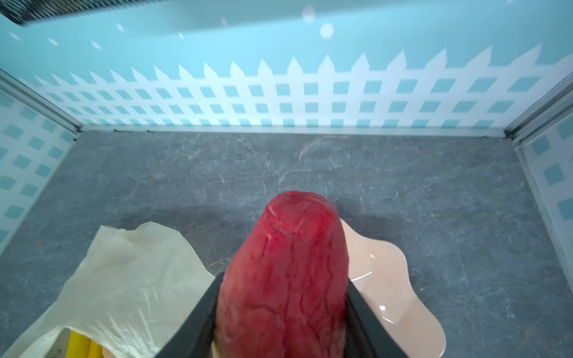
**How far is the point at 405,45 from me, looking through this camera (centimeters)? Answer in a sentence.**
The point at 405,45 has a depth from the camera of 32.6cm.

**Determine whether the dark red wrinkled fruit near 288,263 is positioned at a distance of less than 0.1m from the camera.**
yes

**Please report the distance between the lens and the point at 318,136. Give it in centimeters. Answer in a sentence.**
Looking through the camera, the point at 318,136 is about 47.8cm away.

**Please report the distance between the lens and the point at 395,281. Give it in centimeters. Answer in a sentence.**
The point at 395,281 appears at a camera distance of 29.2cm.

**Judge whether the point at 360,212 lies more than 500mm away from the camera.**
no

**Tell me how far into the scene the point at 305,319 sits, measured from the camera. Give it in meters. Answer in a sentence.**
From where the picture was taken, the point at 305,319 is about 0.063m away.

